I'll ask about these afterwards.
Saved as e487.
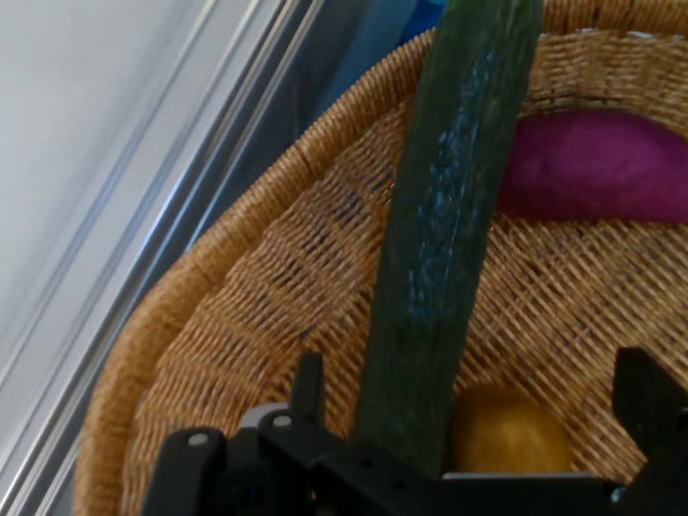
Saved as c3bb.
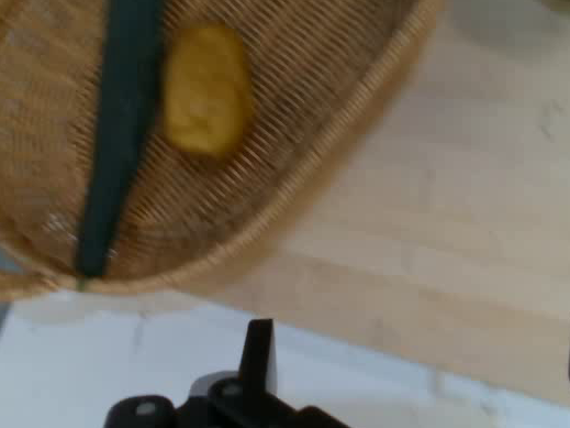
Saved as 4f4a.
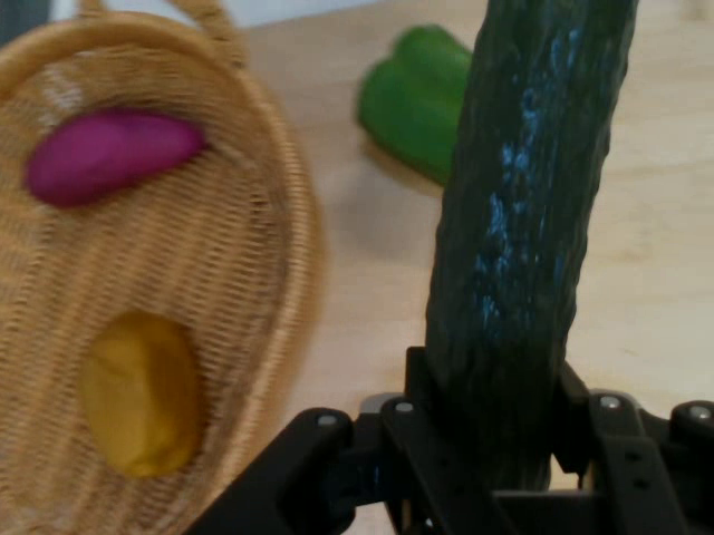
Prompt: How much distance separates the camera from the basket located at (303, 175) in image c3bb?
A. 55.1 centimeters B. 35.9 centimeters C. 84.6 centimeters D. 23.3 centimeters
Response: B

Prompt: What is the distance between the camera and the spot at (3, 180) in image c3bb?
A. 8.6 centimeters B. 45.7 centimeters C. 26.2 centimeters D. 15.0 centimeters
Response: B

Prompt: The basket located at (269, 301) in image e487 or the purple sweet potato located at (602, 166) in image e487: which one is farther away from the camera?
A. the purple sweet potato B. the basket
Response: B

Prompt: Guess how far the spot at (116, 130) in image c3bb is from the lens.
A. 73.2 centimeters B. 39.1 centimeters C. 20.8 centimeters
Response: B

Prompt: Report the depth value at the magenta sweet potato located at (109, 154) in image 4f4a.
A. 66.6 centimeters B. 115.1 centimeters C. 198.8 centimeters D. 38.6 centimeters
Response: D

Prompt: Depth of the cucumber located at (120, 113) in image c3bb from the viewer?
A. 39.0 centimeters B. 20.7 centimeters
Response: A

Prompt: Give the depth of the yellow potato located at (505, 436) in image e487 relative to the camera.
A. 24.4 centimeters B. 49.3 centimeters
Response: A

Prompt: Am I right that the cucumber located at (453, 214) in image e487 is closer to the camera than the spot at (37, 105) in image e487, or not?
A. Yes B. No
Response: A

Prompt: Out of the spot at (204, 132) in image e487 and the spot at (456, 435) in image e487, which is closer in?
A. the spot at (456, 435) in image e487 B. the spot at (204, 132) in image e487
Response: A

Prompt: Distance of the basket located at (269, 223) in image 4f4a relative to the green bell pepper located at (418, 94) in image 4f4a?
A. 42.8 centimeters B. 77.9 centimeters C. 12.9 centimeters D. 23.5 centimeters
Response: C

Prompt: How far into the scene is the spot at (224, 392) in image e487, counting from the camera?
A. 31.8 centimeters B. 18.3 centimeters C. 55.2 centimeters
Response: A

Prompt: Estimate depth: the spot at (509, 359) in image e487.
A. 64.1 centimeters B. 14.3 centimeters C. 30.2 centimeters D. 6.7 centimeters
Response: C

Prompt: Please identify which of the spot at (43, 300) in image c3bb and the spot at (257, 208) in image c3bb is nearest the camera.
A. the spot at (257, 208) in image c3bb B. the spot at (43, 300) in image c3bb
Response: A

